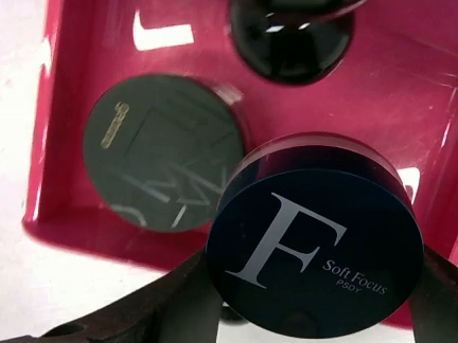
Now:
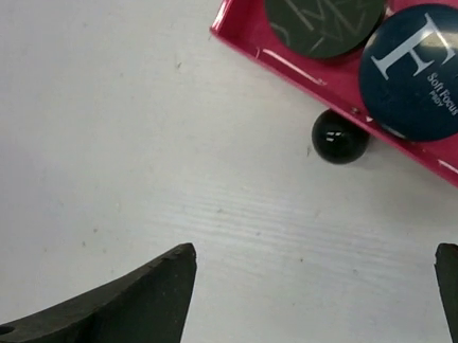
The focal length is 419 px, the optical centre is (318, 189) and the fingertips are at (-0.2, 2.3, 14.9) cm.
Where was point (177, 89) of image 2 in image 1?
out of view
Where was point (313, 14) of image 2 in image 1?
[161, 183]
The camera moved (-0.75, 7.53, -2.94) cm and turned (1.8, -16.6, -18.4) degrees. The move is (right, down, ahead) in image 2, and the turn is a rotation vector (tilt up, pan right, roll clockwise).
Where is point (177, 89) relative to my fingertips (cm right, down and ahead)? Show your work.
Same point in image 1: out of view, so can't triangulate
Depth by eye ≈ 26.8 cm
Right of the camera = (x − centre x) × depth ÷ focal length = (177 − 318) × 26.8 ÷ 419 = -9.0 cm
Down from the camera = (y − centre y) × depth ÷ focal length = (89 − 189) × 26.8 ÷ 419 = -6.4 cm
Offset = (right, down, depth) − fingertips = (-9.0, -6.4, 26.8) − (-0.2, 2.3, 14.9) = (-8.8, -8.7, 11.9) cm
Is that point where the fingertips would close? no
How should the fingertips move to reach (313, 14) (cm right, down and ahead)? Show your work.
Same point in image 1: (161, 183)
Lens distortion: small
With the camera's turn undone = (161, 183) rotated by (-1.8, 16.6, 18.4) degrees = (294, 168)
Parallax in y = 168 − 14 = 154 px
Pixels from centre = 168 − 189 = -21 px
Depth = (focal length × move down − pixels from centre × move ahead) ÷ parallax = (419 × 7.53 − (-21) × (-2.94)) ÷ 154 = (3155.07 − 61.74) ÷ 154 = 3093.33 ÷ 154 = 20.1 cm
Right of the camera = (x − centre x) × depth ÷ focal length = (313 − 318) × 20.1 ÷ 419 = -0.2 cm
Down from the camera = (y − centre y) × depth ÷ focal length = (14 − 189) × 20.1 ÷ 419 = -8.4 cm
Offset = (right, down, depth) − fingertips = (-0.2, -8.4, 20.1) − (-0.2, 2.3, 14.9) = (0.0, -10.7, 5.2) cm
Is that point where the fingertips would close? no
